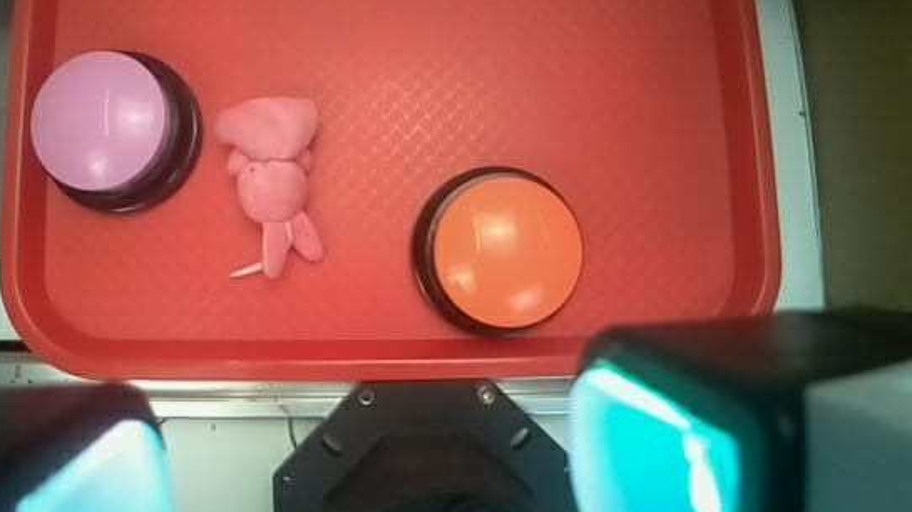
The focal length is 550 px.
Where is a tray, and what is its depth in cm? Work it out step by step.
Location: (655, 9)
Edges: (9, 106), (767, 106)
Apparent size = 767 - 9 = 758 px
Physical size ≈ 42.2 cm
Distance from the camera = focal length × physical size / apparent size = 550 × 42.2 / 758 = 30.6 cm
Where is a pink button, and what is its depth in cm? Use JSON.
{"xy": [106, 119], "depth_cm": 27.2}
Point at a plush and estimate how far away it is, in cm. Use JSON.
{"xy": [270, 179], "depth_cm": 26.9}
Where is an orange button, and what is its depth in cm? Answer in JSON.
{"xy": [504, 250], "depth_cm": 26.3}
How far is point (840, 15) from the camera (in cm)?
29.2
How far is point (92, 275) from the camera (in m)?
0.297
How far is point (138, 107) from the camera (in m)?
0.273
